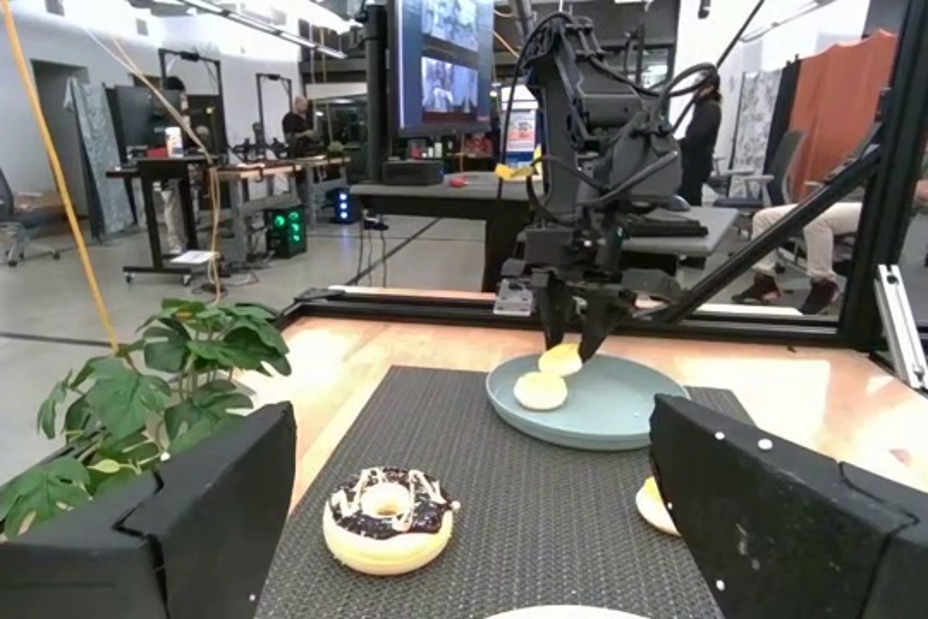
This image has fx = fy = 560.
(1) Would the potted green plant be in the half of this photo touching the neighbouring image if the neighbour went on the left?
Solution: yes
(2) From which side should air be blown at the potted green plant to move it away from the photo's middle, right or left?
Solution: right
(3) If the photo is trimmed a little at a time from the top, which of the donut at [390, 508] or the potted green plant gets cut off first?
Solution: the potted green plant
